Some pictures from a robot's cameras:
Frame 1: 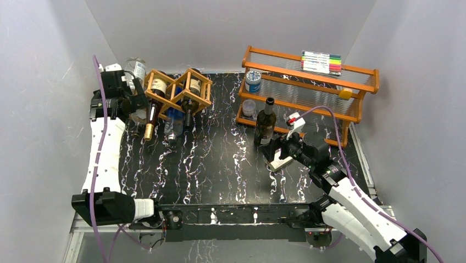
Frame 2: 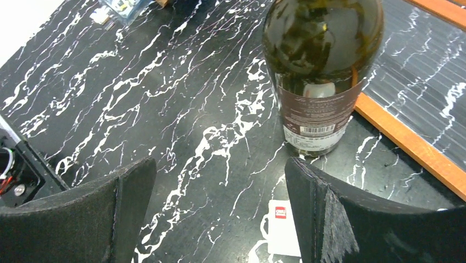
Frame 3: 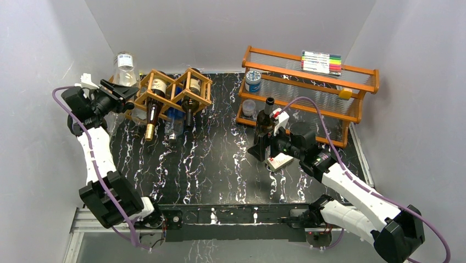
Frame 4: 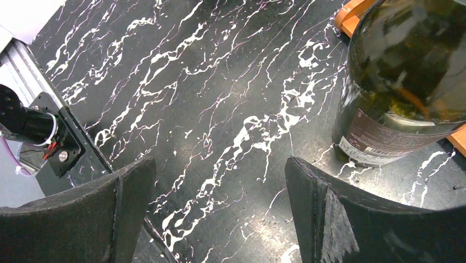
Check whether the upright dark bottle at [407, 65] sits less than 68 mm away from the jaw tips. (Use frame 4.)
no
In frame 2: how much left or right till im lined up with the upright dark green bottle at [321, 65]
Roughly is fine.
61 mm right
